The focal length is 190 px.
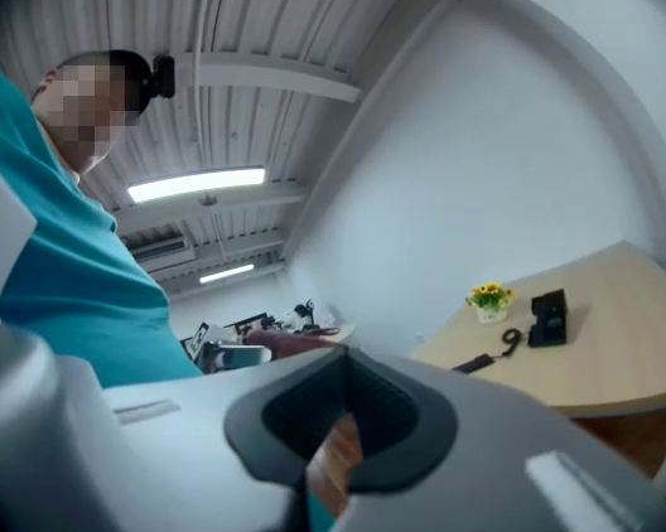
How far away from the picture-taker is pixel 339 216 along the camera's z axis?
7.595ft

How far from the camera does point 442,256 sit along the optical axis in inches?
52.32

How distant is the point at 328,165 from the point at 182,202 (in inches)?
72.59

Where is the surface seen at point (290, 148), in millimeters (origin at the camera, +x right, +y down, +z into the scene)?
(-525, -1418, 2051)

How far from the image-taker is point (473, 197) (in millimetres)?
995

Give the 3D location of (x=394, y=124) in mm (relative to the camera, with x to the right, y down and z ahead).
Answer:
(490, -1166, 1285)

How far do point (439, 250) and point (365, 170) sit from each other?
3.426ft

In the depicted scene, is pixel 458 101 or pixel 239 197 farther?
pixel 239 197

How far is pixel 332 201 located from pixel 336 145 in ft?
2.306

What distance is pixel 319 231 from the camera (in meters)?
2.848

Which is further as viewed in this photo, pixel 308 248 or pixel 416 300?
pixel 308 248

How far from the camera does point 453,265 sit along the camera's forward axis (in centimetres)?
126.8

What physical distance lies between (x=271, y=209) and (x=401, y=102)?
272.7 cm

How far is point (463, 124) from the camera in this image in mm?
870

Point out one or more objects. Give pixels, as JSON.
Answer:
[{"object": "phone", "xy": [548, 318]}]

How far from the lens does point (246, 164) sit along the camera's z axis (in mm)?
2024

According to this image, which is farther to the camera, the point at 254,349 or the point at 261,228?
the point at 261,228

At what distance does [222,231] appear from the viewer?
3273mm
